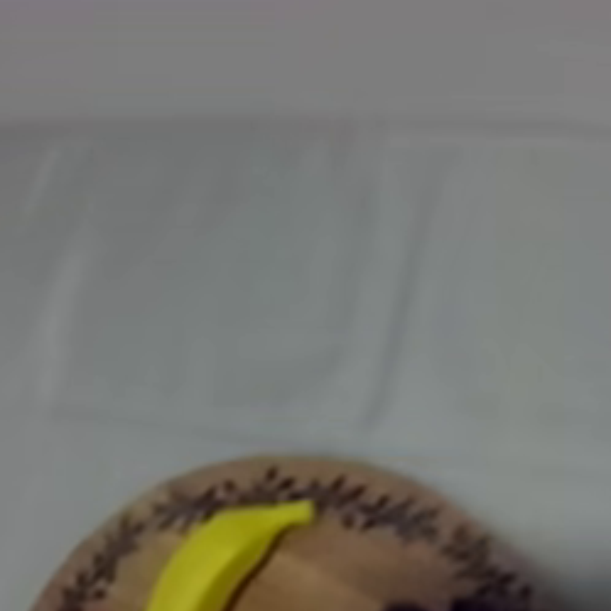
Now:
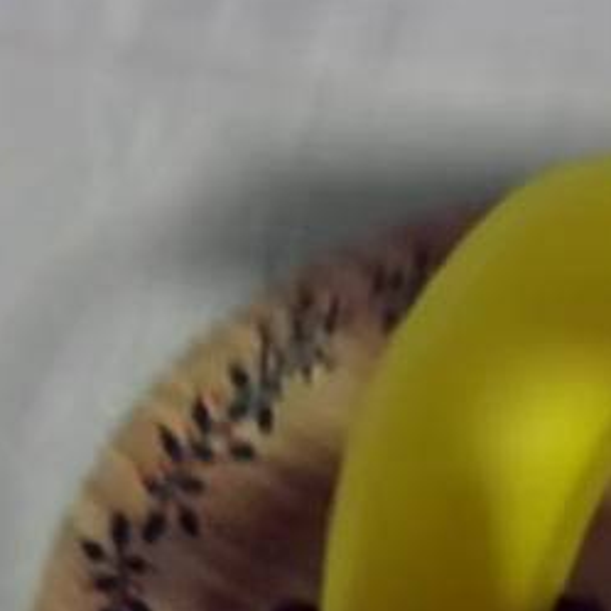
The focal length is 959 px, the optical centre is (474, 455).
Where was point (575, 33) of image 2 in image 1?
[248, 376]
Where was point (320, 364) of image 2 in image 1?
[132, 549]
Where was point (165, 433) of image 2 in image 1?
[65, 589]
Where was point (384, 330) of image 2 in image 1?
[160, 529]
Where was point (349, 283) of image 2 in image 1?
[144, 513]
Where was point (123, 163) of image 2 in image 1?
[47, 462]
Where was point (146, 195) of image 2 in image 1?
[58, 477]
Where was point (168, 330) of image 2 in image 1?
[69, 541]
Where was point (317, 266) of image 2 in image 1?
[131, 502]
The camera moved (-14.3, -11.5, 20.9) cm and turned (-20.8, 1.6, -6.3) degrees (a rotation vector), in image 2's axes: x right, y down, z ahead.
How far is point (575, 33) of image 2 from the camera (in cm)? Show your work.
Same point in image 1: (248, 376)
Lens distortion: too large to triangulate
Depth by eye ~ 22.8 cm
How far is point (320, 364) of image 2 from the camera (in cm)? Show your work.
Same point in image 1: (132, 549)
Lens distortion: too large to triangulate
Depth by eye ~ 23.1 cm
